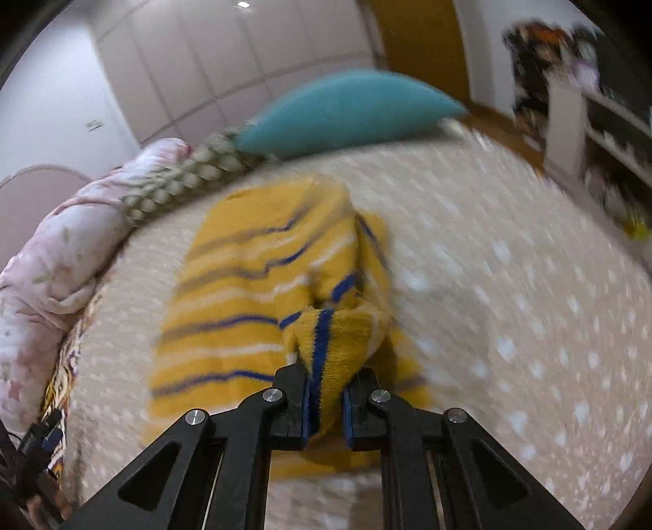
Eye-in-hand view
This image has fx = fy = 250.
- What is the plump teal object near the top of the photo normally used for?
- It is normally used to support the head or body while a person rests.
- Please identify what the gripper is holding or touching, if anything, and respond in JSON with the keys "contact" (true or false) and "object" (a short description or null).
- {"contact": true, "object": "yellow striped cloth resembling a towel"}
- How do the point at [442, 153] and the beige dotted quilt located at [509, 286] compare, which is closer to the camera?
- Between the point at [442, 153] and the beige dotted quilt located at [509, 286], the one closer to the camera is the beige dotted quilt located at [509, 286].
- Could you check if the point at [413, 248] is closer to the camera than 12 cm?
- Nope
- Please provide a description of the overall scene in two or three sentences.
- The photo shows a bed with a beige, light-spotted cover, on which a yellow cloth with blue and white stripes is pinched between black gripper jaws. A teal pillow, a green patterned pillow and pink floral bedding lie towards the far and left sides of the bed. In the background, there are a pale panelled surface and a shelf holding assorted items.
